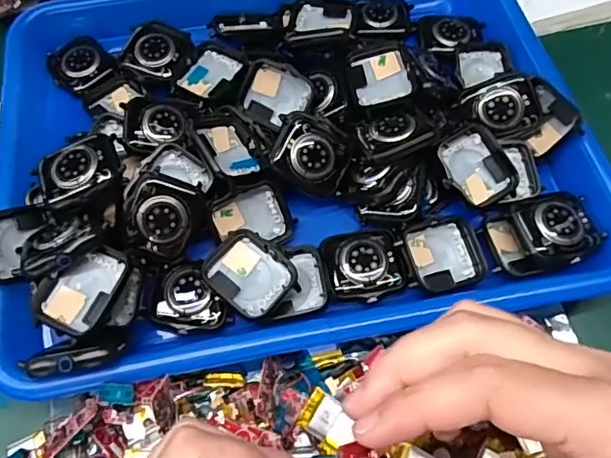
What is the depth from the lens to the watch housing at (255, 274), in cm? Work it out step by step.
Opposite edges: (218, 246), (280, 303)
Real size across the view: about 4.3 cm
Apparent size = sqrt((280 - 218)^2 + (303 - 246)^2) = 84 px
Focal length: about 530 px
Depth = focal length * real size / apparent size = 530 * 4.3 / 84 = 27.1 cm
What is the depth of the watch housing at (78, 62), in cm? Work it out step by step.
Opposite edges: (55, 81), (105, 50)
Real size across the view: about 3.8 cm
Apparent size = sqrt((105 - 55)^2 + (81 - 50)^2) = 59 px
Depth = focal length * real size / apparent size = 530 * 3.8 / 59 = 34.1 cm
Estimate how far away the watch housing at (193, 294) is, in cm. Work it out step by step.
Opposite edges: (150, 315), (228, 315)
Real size across the view: about 3.9 cm
Apparent size = 228 - 150 = 78 px
Depth = focal length * real size / apparent size = 530 * 3.9 / 78 = 26.5 cm
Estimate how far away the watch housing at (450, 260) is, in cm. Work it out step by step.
Opposite edges: (432, 220), (454, 289)
Real size across the view: about 3.7 cm
Apparent size = sqrt((454 - 432)^2 + (289 - 220)^2) = 72 px
Depth = focal length * real size / apparent size = 530 * 3.7 / 72 = 27.2 cm
